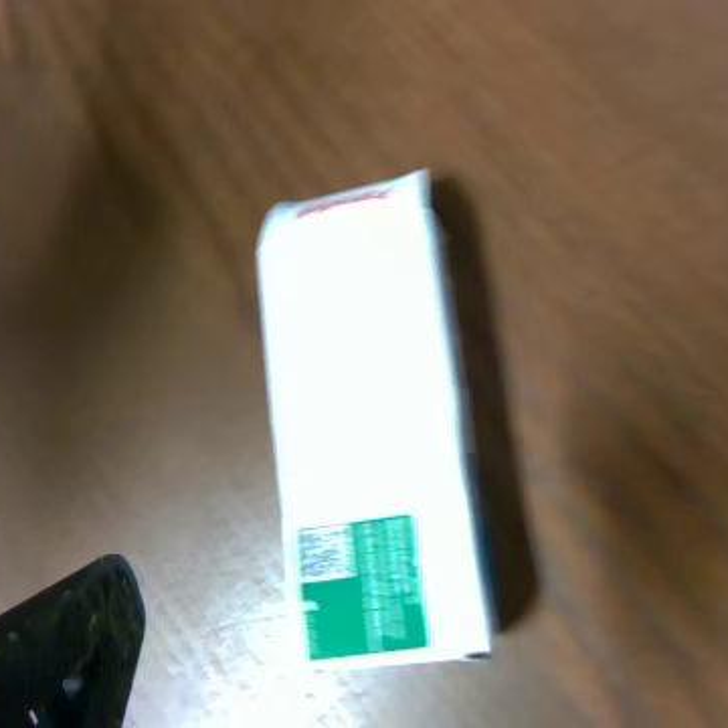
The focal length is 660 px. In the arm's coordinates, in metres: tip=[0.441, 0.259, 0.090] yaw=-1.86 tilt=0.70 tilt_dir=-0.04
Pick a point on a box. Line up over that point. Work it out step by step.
Box: at (362, 354)
Spot straight below the gripper: (524, 565)
Gap right in the picture: about -0.040 m
Gap up in the picture: about 0.057 m
Picture right, in the arm's axes = (cos(yaw), sin(yaw)) = (cos(-1.86), sin(-1.86)) = (-0.285, -0.958)
Picture up, in the arm's axes = (-sin(yaw), cos(yaw)) = (0.958, -0.285)
Move = gap right * picture right + gap up * picture up = -0.040 * (-0.285, -0.958) + 0.057 * (0.958, -0.285) = (0.066, 0.022) m
Goal = tip + move = (0.441, 0.259) + (0.066, 0.022) = (0.507, 0.281) m
Distance to move = sqrt(0.066^2 + 0.022^2) = 0.070 m
Lined up before the move (within 0.02 m)? 0.070 >= 0.02, so no
